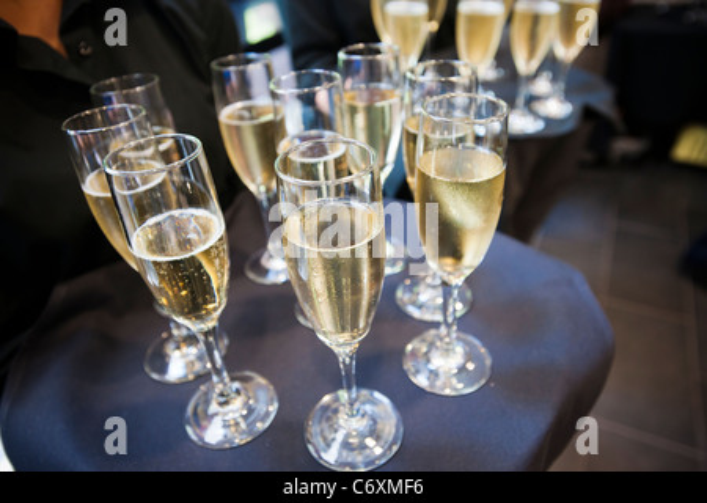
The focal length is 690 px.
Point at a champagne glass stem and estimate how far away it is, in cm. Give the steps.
Position in the image: (217, 367)
Edge pixels: (208, 330), (225, 403)
Size in pixels = sqrt((225 - 208)^2 + (403 - 330)^2) = 75 px
Actual size ≈ 5.0 cm
Depth = focal length * actual size / size in pixels = 690 * 5.0 / 75 = 46.0 cm
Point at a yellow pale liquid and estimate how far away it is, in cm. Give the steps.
Position in the image: (337, 266)
Edge pixels: (330, 200), (344, 345)
Size in pixels = sqrt((344 - 330)^2 + (345 - 200)^2) = 146 px
Actual size ≈ 8.0 cm
Depth = focal length * actual size / size in pixels = 690 * 8.0 / 146 = 37.8 cm
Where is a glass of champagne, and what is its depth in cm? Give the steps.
Position in the image: (338, 290)
Edge pixels: (326, 142), (357, 469)
Size in pixels = sqrt((357 - 326)^2 + (469 - 142)^2) = 328 px
Actual size ≈ 18.5 cm
Depth = focal length * actual size / size in pixels = 690 * 18.5 / 328 = 38.9 cm
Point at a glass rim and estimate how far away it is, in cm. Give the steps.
Position in the image: (330, 181)
Edge pixels: (275, 168), (374, 157)
Size in pixels = sqrt((374 - 275)^2 + (168 - 157)^2) = 100 px
Actual size ≈ 5.2 cm
Depth = focal length * actual size / size in pixels = 690 * 5.2 / 100 = 35.9 cm
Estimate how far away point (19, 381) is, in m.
0.491
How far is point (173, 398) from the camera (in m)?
0.473
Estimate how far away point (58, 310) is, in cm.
54.7
